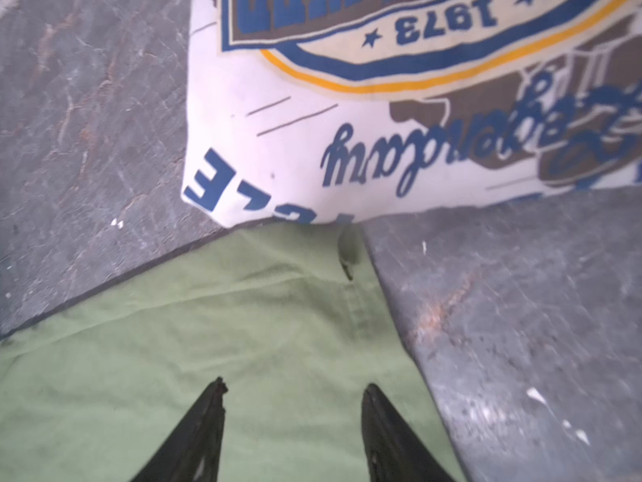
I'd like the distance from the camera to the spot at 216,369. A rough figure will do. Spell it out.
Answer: nineteen centimetres
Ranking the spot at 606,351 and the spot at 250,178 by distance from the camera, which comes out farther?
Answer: the spot at 606,351
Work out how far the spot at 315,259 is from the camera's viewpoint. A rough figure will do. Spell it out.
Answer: seventeen centimetres
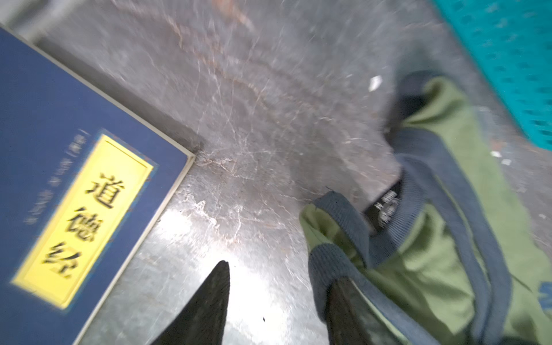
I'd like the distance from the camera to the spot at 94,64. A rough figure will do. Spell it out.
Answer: eleven centimetres
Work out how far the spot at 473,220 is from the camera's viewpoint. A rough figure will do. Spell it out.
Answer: fifteen centimetres
